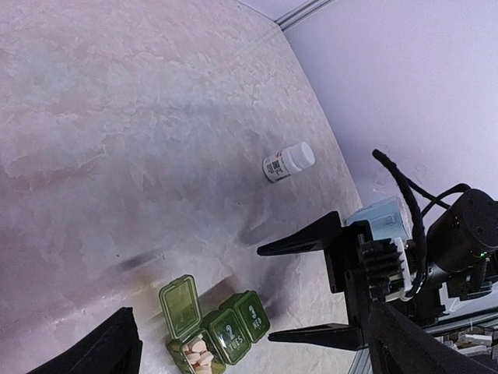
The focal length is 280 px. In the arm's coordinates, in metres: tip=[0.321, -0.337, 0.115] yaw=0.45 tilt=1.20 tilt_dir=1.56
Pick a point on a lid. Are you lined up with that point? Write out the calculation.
Lid: at (179, 298)
Spot straight below the gripper: (131, 321)
Offset right in the picture ≈ 0.019 m
Offset up in the picture ≈ 0.019 m
Picture right, in the arm's axes = (cos(yaw), sin(yaw)) = (cos(0.45), sin(0.45)) = (0.900, 0.435)
Picture up, in the arm's axes = (-sin(yaw), cos(yaw)) = (-0.435, 0.900)
Move = offset right · picture right + offset up · picture up = 0.019 · (0.900, 0.435) + 0.019 · (-0.435, 0.900) = (0.009, 0.025) m
Target = tip + move = (0.321, -0.337) + (0.009, 0.025) = (0.330, -0.312) m
Distance to move = √(0.009² + 0.025²) = 0.027 m
Lined up (within 0.02 m)? 0.027 ≥ 0.02, so no
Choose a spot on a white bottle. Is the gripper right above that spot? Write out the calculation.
White bottle: at (296, 157)
Spot straight below the gripper: (131, 321)
Offset right in the picture ≈ 0.145 m
Offset up in the picture ≈ 0.184 m
Picture right, in the arm's axes = (cos(yaw), sin(yaw)) = (cos(0.45), sin(0.45)) = (0.900, 0.435)
Picture up, in the arm's axes = (-sin(yaw), cos(yaw)) = (-0.435, 0.900)
Move = offset right · picture right + offset up · picture up = 0.145 · (0.900, 0.435) + 0.184 · (-0.435, 0.900) = (0.050, 0.229) m
Target = tip + move = (0.321, -0.337) + (0.050, 0.229) = (0.371, -0.108) m
Distance to move = √(0.050² + 0.229²) = 0.234 m
Lined up (within 0.02 m)? 0.234 ≥ 0.02, so no
